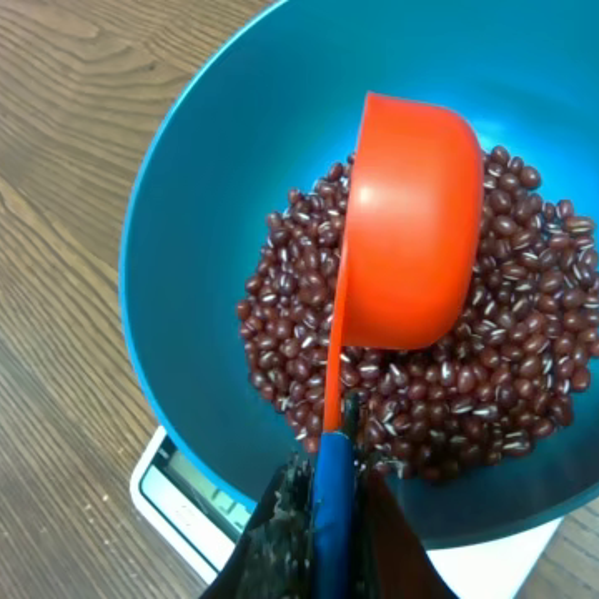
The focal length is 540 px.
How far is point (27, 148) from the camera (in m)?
0.359
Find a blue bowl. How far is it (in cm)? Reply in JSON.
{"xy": [593, 82], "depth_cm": 16.3}
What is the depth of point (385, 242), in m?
0.111
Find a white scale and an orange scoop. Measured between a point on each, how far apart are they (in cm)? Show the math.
White scale: at (193, 514), depth ~ 22.3 cm
Orange scoop: at (411, 225), depth ~ 11.1 cm
Difference across the image ~ 13.0 cm
Depth difference = 22.3 - 11.1 = 11.2 cm
Straight-line distance = sqrt(difference across the image**2 + depth difference**2) = sqrt(13.0**2 + 11.2**2) = 17.2 cm
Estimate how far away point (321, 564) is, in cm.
6.3
